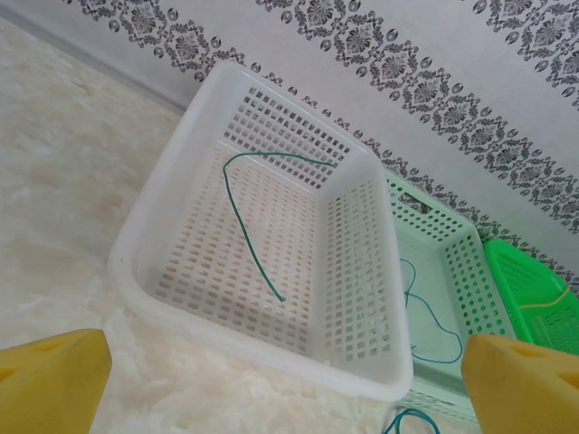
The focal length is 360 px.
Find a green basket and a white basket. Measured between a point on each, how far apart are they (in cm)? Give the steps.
Green basket: pixel (541, 305), depth ≈ 69.3 cm
White basket: pixel (184, 270), depth ≈ 35.6 cm
Offset across the image ≈ 61.8 cm
Depth offset = 69.3 − 35.6 = 33.7 cm
Straight-line distance = √(offset across the image² + depth offset²) = √(61.8² + 33.7²) = 70.4 cm
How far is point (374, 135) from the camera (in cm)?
53.8
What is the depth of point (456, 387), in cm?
48.5
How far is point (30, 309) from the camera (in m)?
0.27
